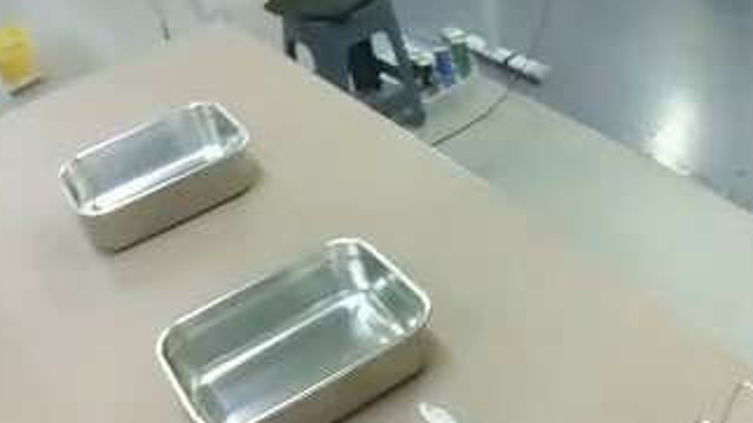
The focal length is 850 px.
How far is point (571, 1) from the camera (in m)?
3.064
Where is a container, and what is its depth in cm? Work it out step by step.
Position in the image: (305, 344)
Edges: (186, 409), (420, 290)
Size in the image = sqrt((420 - 186)**2 + (409 - 290)**2) = 263 px
Real size ~ 19.3 cm
Distance from the camera = focal length * real size / size in the image = 850 * 19.3 / 263 = 62.4 cm
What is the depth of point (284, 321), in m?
0.672
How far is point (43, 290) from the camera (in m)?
0.781
